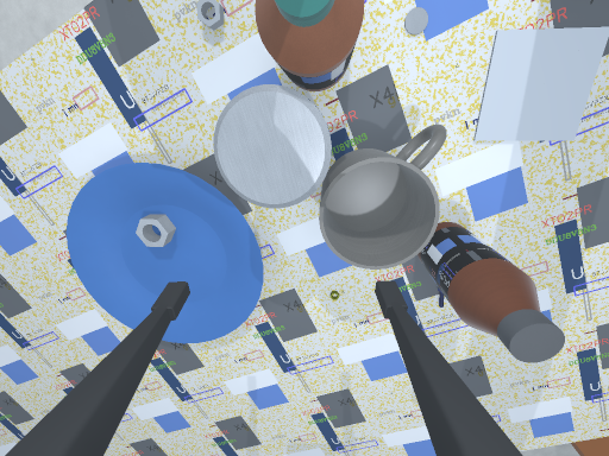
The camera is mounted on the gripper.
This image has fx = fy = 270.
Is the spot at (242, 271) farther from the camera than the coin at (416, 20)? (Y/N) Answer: Y.
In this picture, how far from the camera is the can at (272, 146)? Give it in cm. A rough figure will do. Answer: 16 cm.
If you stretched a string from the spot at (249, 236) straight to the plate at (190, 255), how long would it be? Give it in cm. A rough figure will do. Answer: Close to 9 cm.
